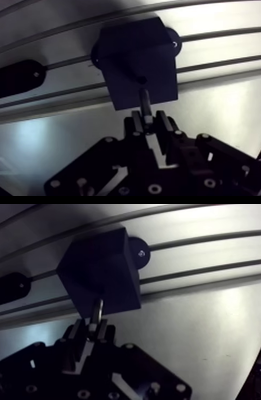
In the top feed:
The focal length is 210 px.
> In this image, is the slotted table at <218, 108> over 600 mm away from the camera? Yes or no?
No
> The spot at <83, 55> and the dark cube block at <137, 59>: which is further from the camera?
spot at <83, 55>
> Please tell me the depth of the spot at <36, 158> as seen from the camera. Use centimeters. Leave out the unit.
42.5
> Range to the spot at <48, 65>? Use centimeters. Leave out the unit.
28.4
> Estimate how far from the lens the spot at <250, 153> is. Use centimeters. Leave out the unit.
45.1
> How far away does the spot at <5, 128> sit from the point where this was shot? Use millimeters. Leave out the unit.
347
